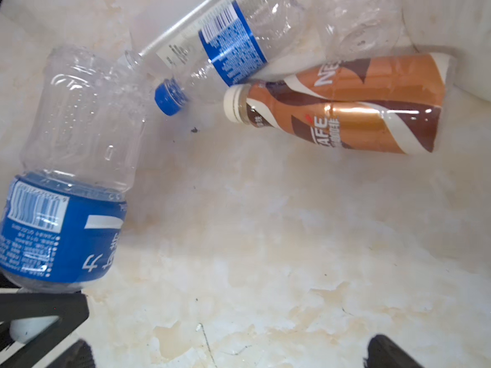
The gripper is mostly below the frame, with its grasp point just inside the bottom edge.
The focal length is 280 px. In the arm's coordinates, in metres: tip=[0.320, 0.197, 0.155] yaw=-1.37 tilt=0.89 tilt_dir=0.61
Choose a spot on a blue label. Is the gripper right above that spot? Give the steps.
Blue label: at (225, 35)
Where the gripper would land: (305, 318)
Offset right in the image ≈ -0.036 m
Offset up in the image ≈ 0.213 m
Image right, in the arm's axes = (cos(yaw), sin(yaw)) = (cos(-1.37), sin(-1.37)) = (0.199, -0.980)
Image up, in the arm's axes = (-sin(yaw), cos(yaw)) = (0.980, 0.199)
Move = offset right · image right + offset up · image up = -0.036 · (0.199, -0.980) + 0.213 · (0.980, 0.199) = (0.202, 0.078) m
Target = tip + move = (0.320, 0.197) + (0.202, 0.078) = (0.522, 0.275) m
Distance to move = √(0.202² + 0.078²) = 0.217 m
Lined up (within 0.02 m)? 0.217 ≥ 0.02, so no
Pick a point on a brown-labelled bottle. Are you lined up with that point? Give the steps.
Brown-labelled bottle: at (365, 103)
Where the gripper would land: (305, 318)
Offset right in the image ≈ 0.060 m
Offset up in the image ≈ 0.124 m
Image right, in the arm's axes = (cos(yaw), sin(yaw)) = (cos(-1.37), sin(-1.37)) = (0.199, -0.980)
Image up, in the arm's axes = (-sin(yaw), cos(yaw)) = (0.980, 0.199)
Move = offset right · image right + offset up · image up = 0.060 · (0.199, -0.980) + 0.124 · (0.980, 0.199) = (0.133, -0.034) m
Target = tip + move = (0.320, 0.197) + (0.133, -0.034) = (0.453, 0.163) m
Distance to move = √(0.133² + (-0.034)²) = 0.137 m
Lined up (within 0.02 m)? 0.137 ≥ 0.02, so no
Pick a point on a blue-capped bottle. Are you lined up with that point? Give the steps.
Blue-capped bottle: at (65, 205)
Where the gripper would land: (305, 318)
Offset right in the image ≈ -0.090 m
Offset up in the image ≈ 0.058 m
Image right, in the arm's axes = (cos(yaw), sin(yaw)) = (cos(-1.37), sin(-1.37)) = (0.199, -0.980)
Image up, in the arm's axes = (-sin(yaw), cos(yaw)) = (0.980, 0.199)
Move = offset right · image right + offset up · image up = -0.090 · (0.199, -0.980) + 0.058 · (0.980, 0.199) = (0.039, 0.100) m
Target = tip + move = (0.320, 0.197) + (0.039, 0.100) = (0.359, 0.297) m
Distance to move = √(0.039² + 0.100²) = 0.107 m
Lined up (within 0.02 m)? 0.107 ≥ 0.02, so no
